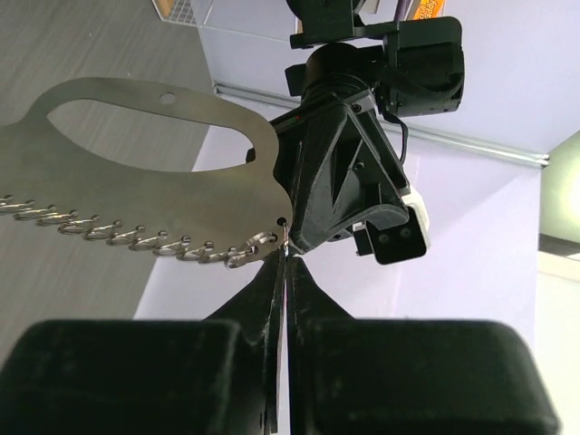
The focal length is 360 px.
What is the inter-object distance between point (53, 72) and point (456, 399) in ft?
1.727

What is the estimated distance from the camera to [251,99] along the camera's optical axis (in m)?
1.032

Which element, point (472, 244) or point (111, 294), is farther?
point (472, 244)

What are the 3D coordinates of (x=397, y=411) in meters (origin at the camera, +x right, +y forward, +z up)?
(0.009, 0.030, -0.016)

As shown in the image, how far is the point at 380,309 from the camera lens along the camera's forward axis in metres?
0.854

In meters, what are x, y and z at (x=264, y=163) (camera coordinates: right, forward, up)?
(-0.015, 0.191, 0.029)

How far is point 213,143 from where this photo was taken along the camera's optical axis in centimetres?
99.4

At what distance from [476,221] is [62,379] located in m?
1.029

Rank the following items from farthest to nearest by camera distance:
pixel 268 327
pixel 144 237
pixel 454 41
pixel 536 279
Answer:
pixel 536 279 → pixel 454 41 → pixel 144 237 → pixel 268 327

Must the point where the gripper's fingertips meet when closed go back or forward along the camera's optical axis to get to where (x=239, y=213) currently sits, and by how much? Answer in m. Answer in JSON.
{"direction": "forward", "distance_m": 0.022}

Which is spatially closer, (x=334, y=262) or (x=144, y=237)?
(x=144, y=237)

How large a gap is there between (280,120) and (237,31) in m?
0.712

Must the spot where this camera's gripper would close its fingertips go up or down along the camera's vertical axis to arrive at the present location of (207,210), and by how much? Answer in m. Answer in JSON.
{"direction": "up", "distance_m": 0.021}

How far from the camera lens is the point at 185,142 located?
852mm

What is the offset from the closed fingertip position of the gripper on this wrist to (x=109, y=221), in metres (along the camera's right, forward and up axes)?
(-0.083, 0.016, 0.016)

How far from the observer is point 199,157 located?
97.4 cm

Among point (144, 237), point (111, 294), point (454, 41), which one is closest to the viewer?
point (144, 237)

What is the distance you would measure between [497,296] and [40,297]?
3.084ft

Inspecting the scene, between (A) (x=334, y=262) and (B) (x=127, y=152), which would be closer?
(B) (x=127, y=152)

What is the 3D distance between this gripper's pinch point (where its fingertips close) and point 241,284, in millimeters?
740

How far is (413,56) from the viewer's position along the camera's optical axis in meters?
0.253

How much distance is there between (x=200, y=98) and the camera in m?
0.230

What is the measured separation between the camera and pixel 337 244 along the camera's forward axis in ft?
2.963

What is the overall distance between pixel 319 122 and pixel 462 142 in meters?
0.903

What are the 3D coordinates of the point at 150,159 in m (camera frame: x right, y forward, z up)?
(-0.280, 0.706, 0.114)

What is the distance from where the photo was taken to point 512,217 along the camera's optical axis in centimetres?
93.4

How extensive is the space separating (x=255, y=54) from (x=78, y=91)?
0.742m
